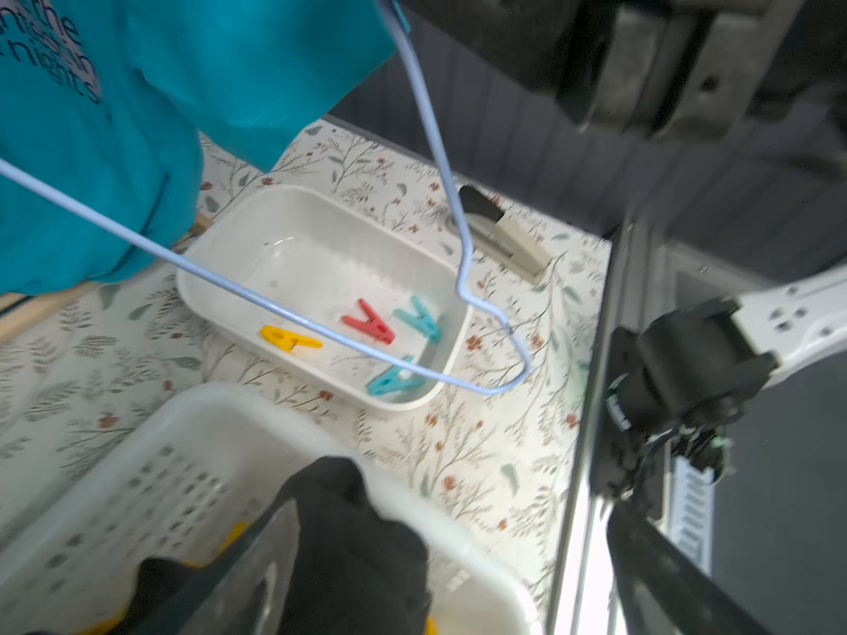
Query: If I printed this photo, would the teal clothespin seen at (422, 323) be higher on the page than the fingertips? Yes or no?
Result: Yes.
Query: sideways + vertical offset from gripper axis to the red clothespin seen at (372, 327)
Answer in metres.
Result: 0.079 to the left, 0.089 down
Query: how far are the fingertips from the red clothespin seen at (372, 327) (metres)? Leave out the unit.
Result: 0.291
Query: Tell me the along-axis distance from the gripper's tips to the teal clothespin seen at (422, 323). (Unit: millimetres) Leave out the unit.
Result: 285
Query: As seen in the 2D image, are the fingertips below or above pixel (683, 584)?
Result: Above.
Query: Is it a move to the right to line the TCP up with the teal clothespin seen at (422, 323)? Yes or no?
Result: No.
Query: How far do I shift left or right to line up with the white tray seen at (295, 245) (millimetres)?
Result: 175 to the left
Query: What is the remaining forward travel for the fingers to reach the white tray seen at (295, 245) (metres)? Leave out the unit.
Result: 0.336
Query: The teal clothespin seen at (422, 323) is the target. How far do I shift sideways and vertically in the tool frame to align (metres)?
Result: 0.029 to the left, 0.095 down
